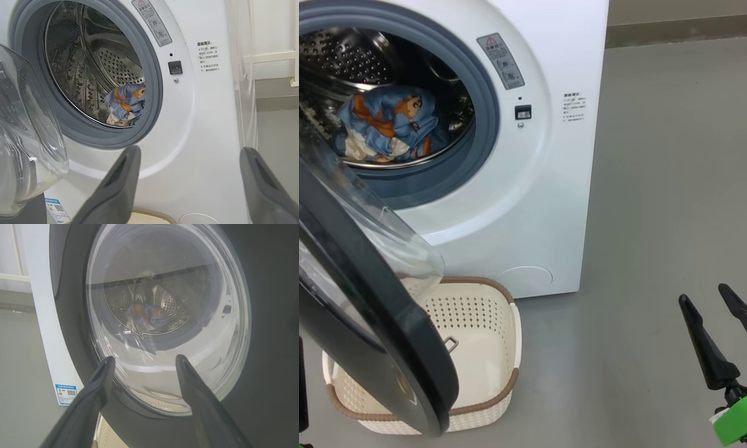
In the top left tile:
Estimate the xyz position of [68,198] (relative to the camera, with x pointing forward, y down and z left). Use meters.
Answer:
(0.673, 0.222, 0.203)

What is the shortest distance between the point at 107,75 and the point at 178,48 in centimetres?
46.3

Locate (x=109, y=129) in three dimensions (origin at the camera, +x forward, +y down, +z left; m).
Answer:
(0.595, 0.043, 0.090)

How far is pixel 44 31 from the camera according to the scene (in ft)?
1.755

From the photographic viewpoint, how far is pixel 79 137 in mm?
578

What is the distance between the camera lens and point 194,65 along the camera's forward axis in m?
0.372

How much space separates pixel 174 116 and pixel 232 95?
0.118 meters

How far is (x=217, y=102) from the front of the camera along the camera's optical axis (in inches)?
15.13

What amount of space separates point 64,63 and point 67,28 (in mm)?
93

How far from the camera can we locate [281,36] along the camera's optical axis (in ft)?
3.228

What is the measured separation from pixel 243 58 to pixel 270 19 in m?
0.676

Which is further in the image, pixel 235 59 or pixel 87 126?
pixel 87 126

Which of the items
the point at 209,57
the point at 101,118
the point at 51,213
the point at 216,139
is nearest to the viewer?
the point at 209,57

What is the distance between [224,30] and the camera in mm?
335

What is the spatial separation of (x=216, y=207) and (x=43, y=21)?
0.495 metres

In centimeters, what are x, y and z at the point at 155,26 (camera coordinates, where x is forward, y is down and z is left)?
(38.5, -13.0, -1.0)

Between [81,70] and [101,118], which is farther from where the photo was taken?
[81,70]

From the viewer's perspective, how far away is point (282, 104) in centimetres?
97.6

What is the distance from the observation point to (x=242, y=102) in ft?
1.342

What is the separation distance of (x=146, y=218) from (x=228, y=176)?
0.223m

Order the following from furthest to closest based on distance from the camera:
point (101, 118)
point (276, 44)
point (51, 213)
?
point (276, 44) > point (51, 213) > point (101, 118)

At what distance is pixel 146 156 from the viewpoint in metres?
0.520

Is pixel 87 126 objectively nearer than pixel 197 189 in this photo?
No
